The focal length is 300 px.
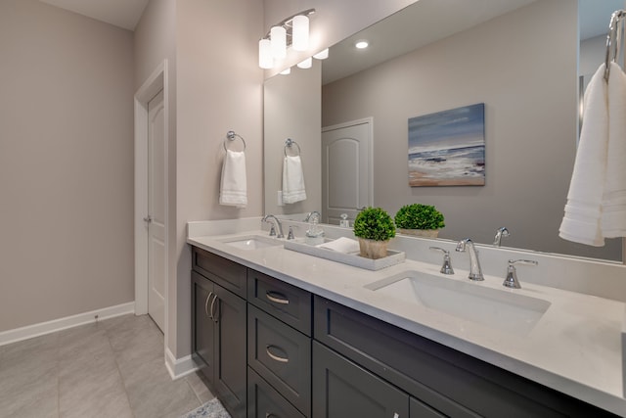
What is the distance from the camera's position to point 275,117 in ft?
7.18

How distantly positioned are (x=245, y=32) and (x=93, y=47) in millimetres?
1547

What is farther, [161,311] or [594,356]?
[161,311]

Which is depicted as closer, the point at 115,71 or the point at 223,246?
the point at 223,246

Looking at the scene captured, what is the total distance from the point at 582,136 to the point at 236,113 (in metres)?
1.92

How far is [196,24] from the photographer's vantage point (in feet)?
6.26

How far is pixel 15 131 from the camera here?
233 centimetres

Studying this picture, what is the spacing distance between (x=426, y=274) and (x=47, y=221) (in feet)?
9.71

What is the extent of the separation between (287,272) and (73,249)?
2484mm

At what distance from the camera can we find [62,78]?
251 centimetres

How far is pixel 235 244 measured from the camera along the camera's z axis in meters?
1.97

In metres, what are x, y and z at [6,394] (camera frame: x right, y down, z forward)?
(-1.77, 1.06, 1.73)

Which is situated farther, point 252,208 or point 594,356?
point 252,208

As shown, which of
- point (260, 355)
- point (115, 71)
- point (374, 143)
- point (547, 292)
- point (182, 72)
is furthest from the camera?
point (115, 71)

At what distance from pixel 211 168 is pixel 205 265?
658mm

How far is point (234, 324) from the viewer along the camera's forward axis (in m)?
1.45

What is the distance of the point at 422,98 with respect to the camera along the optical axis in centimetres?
134

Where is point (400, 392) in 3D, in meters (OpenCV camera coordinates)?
(0.22, 0.45, 0.74)

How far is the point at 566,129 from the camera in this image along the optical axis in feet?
3.16

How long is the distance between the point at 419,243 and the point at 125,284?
2.80 m

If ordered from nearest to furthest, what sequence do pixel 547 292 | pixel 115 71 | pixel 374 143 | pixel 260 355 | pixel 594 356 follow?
pixel 594 356 < pixel 547 292 < pixel 260 355 < pixel 374 143 < pixel 115 71

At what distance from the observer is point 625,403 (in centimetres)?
44

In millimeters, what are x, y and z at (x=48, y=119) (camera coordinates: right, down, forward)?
(-2165, -728, 2451)
